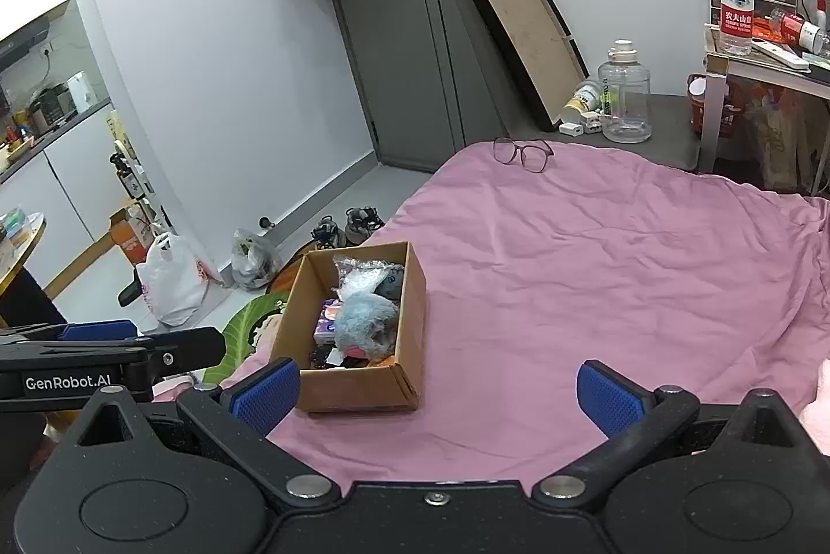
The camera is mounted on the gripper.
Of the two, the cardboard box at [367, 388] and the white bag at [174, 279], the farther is the white bag.
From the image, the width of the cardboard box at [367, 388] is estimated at 180 millimetres.
